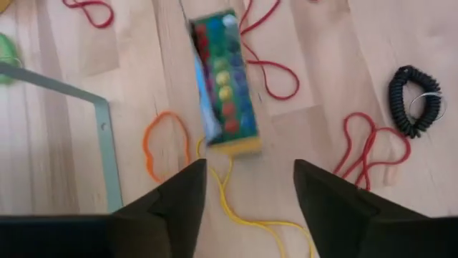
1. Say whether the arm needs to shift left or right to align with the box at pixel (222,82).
left
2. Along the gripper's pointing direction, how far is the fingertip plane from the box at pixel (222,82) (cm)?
2.8 centimetres
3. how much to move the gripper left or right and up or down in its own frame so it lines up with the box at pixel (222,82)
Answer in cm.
1.4 centimetres to the left; 3.8 centimetres up
